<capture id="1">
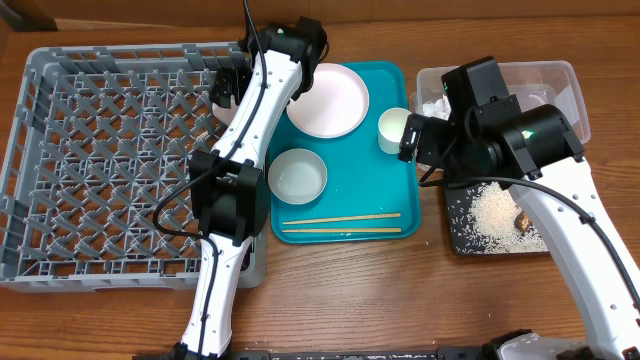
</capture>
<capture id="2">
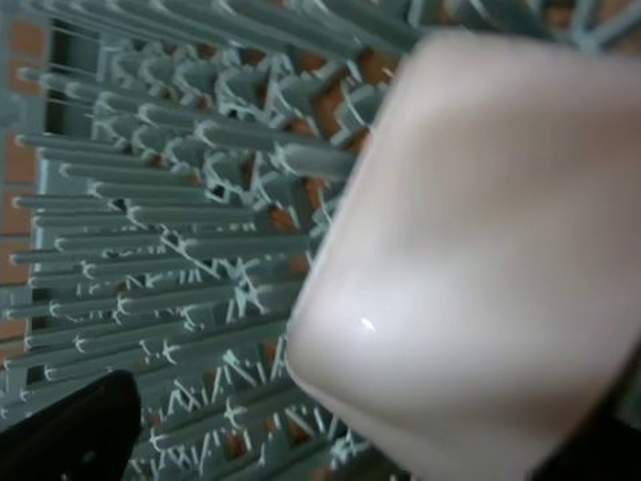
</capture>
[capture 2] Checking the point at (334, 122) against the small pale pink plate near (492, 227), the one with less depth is the small pale pink plate near (492, 227).
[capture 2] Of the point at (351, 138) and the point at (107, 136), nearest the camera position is the point at (351, 138).
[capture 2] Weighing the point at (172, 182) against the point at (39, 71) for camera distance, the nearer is the point at (172, 182).
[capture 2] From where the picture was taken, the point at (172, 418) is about 0.358 meters away.
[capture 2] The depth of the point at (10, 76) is 0.384 meters.
